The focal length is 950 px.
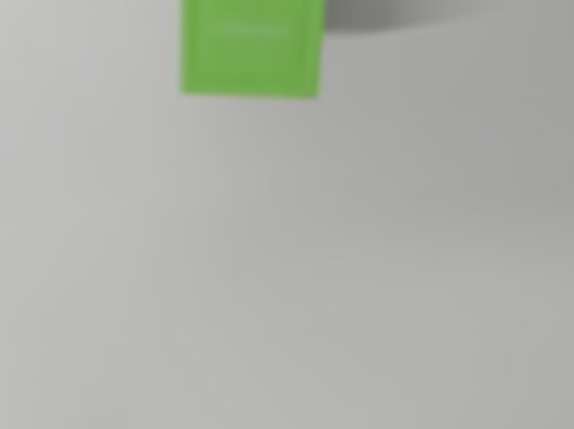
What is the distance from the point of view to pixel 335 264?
0.498 m

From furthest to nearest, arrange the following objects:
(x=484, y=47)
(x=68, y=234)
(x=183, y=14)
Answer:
(x=68, y=234) > (x=484, y=47) > (x=183, y=14)

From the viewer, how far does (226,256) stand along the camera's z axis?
1.622 ft

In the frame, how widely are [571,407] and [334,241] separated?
161mm

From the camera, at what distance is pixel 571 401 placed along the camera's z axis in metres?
0.530

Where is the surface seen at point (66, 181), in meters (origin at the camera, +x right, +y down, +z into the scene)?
(-0.111, -0.017, 0.477)

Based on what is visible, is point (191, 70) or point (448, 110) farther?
point (448, 110)

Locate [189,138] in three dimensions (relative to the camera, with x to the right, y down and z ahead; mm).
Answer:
(-49, -38, 471)

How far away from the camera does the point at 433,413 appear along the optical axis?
1.741 ft

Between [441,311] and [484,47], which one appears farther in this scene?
[441,311]

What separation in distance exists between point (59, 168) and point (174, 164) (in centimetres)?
5.8

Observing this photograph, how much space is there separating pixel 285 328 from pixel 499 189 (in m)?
0.133

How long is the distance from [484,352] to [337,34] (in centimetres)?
18.9

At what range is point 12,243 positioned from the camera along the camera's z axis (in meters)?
0.489

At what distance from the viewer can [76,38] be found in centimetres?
45.1

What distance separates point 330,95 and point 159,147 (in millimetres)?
89

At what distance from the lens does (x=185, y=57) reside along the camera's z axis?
0.354 meters

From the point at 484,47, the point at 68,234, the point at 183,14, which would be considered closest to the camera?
the point at 183,14

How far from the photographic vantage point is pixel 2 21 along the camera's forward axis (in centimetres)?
44.7

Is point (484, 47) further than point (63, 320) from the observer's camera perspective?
No

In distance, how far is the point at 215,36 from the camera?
351mm

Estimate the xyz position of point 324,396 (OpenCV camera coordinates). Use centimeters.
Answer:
(2.0, 9.7, 52.5)

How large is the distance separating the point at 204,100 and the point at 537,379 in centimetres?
23.3
